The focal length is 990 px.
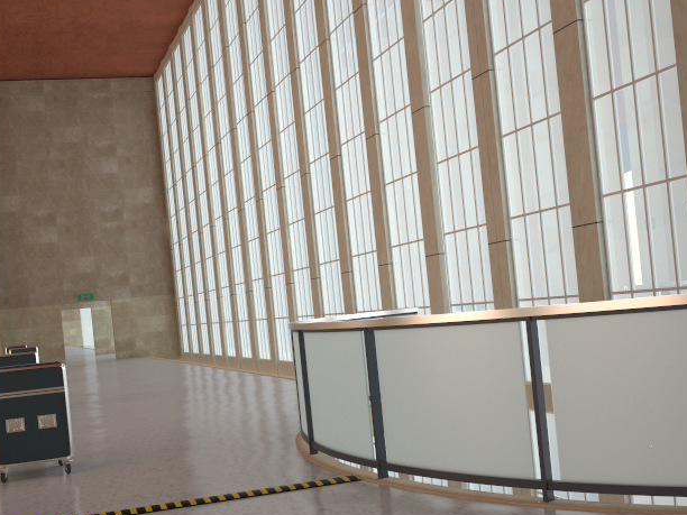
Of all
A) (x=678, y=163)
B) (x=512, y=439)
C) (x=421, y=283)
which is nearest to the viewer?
(x=512, y=439)

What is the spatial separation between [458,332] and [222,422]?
31.7 ft

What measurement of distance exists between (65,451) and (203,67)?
36.8 metres

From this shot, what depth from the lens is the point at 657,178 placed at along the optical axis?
52.1ft

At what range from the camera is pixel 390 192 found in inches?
1048

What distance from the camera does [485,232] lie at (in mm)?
21559

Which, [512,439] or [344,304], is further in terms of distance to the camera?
[344,304]

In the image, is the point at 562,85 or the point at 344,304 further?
the point at 344,304

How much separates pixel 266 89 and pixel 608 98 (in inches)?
854

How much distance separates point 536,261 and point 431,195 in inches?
185

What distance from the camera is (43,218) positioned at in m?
59.6

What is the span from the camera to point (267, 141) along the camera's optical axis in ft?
125

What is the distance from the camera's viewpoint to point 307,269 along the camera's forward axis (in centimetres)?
3438

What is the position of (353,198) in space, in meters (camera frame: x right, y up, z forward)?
(0.28, 1.74, 29.32)

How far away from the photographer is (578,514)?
27.3ft

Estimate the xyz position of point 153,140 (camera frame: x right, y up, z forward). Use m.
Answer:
(-11.88, 7.27, 62.11)

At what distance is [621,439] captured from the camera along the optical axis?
330 inches

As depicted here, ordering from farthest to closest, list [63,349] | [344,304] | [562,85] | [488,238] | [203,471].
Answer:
[63,349], [344,304], [488,238], [562,85], [203,471]

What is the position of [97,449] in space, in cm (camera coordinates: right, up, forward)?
(-403, -313, 1599)

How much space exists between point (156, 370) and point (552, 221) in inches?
1008

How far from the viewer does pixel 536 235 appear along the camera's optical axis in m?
19.5

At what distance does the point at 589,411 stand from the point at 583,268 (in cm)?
954

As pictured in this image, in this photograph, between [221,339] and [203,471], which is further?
[221,339]
